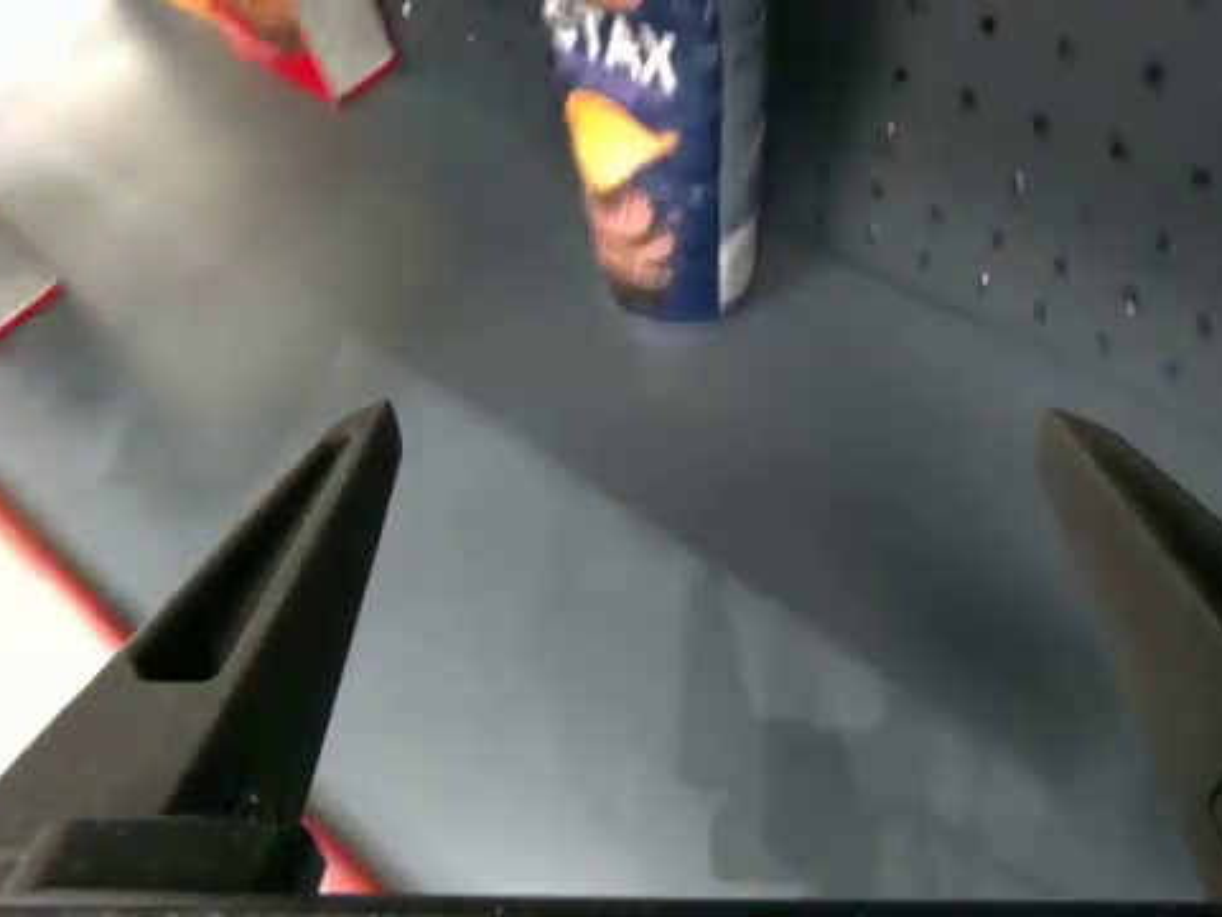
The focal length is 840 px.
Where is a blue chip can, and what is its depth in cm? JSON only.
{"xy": [658, 59], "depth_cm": 25.0}
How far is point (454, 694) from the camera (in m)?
0.281
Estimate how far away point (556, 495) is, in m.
0.316
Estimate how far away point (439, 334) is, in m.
0.358
